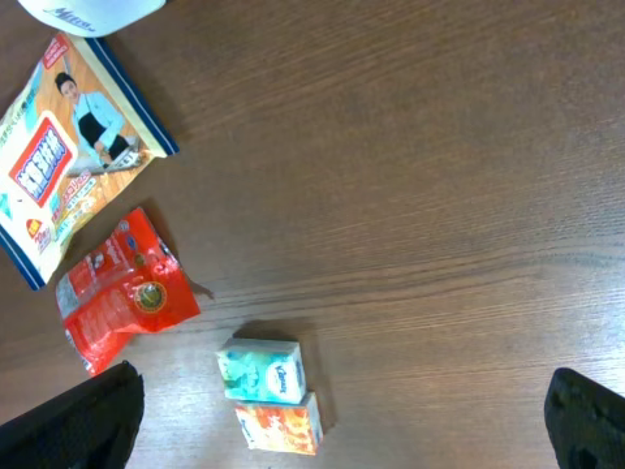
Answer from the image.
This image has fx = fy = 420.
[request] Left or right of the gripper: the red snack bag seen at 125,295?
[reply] left
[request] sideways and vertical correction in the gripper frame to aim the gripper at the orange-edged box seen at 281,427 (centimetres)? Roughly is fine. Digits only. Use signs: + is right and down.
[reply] [-6, 25]
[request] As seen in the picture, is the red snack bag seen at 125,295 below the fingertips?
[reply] no
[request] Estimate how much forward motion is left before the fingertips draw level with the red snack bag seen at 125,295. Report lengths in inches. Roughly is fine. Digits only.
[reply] 10
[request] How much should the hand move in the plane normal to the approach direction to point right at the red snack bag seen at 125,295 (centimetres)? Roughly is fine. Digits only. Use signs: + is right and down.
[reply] [-20, 14]
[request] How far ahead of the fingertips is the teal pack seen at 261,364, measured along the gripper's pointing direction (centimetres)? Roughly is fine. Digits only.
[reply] 22
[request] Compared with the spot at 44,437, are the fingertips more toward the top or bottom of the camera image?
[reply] top
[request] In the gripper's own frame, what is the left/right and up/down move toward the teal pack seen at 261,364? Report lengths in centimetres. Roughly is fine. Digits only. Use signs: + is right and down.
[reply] [-7, 19]
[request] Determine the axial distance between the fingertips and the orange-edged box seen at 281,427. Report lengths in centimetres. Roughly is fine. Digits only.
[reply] 20
